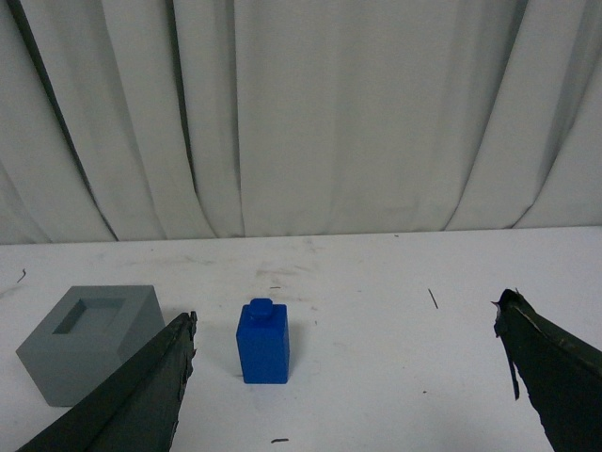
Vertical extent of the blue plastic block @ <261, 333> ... 3.5 inches
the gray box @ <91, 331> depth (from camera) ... 14.2 inches
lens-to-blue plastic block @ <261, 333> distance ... 13.8 inches
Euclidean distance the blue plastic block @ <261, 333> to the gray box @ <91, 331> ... 6.6 inches
